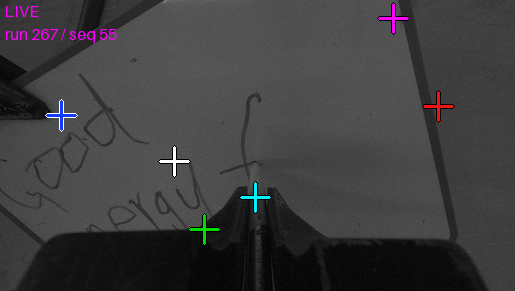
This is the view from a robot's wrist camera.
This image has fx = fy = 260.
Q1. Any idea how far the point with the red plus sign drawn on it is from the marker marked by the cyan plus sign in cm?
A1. The distance is about 23.6 cm.

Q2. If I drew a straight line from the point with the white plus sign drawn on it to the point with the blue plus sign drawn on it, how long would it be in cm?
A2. Roughly 8.2 cm.

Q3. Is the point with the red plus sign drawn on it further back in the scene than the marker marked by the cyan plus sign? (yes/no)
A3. yes

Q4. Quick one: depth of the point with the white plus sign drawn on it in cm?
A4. It's about 19.4 cm away.

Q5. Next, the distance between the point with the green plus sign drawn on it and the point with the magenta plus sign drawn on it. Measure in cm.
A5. Somewhere around 14.8 cm.

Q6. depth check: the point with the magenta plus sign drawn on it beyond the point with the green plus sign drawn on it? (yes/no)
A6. yes

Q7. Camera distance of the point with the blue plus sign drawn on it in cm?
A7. It's roughly 18.0 cm from the lens.

